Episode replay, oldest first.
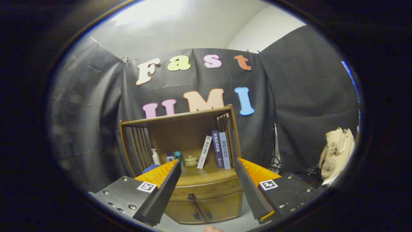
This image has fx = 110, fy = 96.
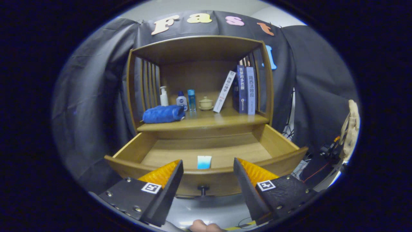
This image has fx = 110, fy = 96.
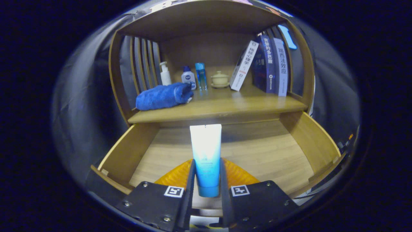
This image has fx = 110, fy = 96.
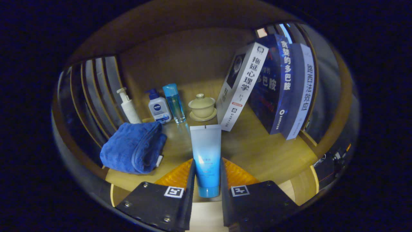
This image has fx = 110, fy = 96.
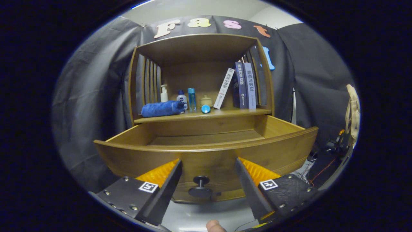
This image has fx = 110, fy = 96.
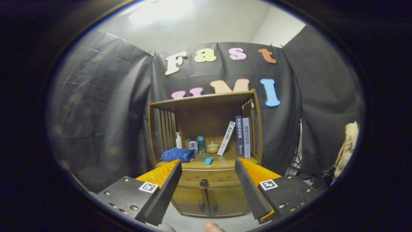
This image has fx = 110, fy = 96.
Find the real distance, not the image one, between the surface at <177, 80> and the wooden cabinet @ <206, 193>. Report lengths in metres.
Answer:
1.069
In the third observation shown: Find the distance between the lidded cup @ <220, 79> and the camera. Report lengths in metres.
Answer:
0.399
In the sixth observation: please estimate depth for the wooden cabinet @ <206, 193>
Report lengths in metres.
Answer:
0.422
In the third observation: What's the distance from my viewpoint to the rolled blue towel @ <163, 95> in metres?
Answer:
0.254
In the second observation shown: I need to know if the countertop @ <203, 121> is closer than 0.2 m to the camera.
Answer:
No.
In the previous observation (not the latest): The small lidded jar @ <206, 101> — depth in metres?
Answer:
0.562
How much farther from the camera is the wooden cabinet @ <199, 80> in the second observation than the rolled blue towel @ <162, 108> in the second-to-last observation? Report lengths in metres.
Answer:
0.253
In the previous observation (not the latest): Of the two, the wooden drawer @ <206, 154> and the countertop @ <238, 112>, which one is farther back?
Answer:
countertop
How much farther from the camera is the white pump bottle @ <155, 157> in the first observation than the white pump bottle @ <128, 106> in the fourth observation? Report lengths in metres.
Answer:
0.353
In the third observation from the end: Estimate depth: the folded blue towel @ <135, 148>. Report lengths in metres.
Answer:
0.159
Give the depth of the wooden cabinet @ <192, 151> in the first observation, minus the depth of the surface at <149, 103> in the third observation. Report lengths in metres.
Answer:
0.494
